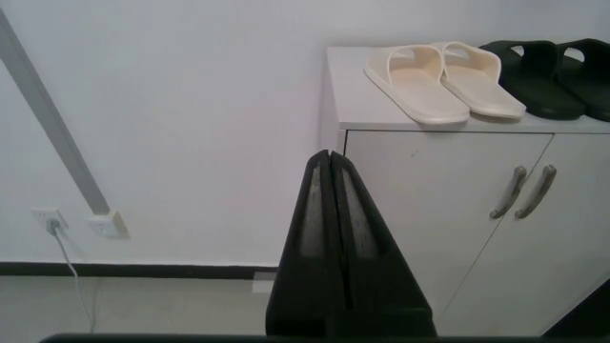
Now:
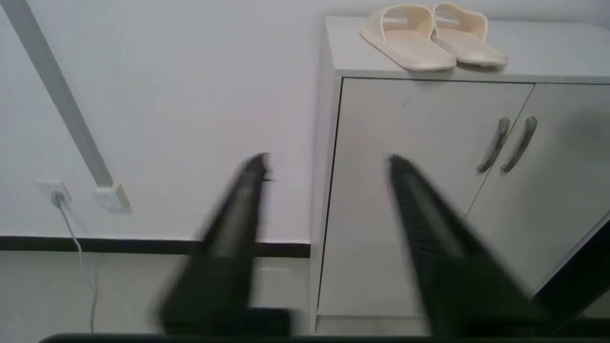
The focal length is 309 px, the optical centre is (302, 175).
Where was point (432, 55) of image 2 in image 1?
[444, 107]
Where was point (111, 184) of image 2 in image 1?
[107, 212]
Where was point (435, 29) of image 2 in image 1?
[444, 71]
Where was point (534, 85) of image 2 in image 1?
[553, 135]
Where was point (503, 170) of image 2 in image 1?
[518, 216]
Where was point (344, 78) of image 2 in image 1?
[349, 131]
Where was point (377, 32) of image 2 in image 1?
[383, 75]
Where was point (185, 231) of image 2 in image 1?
[183, 256]
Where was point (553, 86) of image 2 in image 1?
[574, 135]
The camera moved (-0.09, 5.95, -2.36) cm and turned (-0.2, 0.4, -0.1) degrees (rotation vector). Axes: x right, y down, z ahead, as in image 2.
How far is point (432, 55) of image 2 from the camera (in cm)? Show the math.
In image 1: (444, 107)
Lens distortion: small
Corrected for the turn = (444, 107) rotated by (0.2, -0.4, 0.1) degrees = (442, 106)
Disparity in y = 106 − 55 = 51 px
Pixels from centre = 106 − 175 = -69 px
Depth = (focal length × move down − pixels from centre × move ahead) / disparity = (309 × 5.95 − (-69) × (-2.36)) / 51 = (1838.55 − 162.84) / 51 = 1675.71 / 51 = 32.9 cm
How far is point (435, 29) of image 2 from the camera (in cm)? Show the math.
In image 1: (444, 71)
Lens distortion: small
Corrected for the turn = (444, 71) rotated by (0.2, -0.4, 0.1) degrees = (442, 70)
Disparity in y = 70 − 29 = 41 px
Pixels from centre = 70 − 175 = -105 px
Depth = (focal length × move down − pixels from centre × move ahead) / disparity = (309 × 5.95 − (-105) × (-2.36)) / 41 = (1838.55 − 247.8) / 41 = 1590.75 / 41 = 38.8 cm
